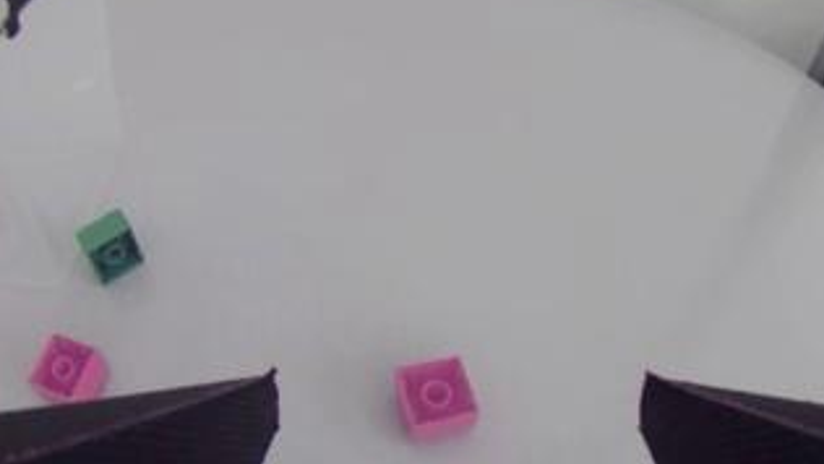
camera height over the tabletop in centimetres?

Roughly 26.4 cm

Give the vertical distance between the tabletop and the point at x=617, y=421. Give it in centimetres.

Roughly 0.0 cm

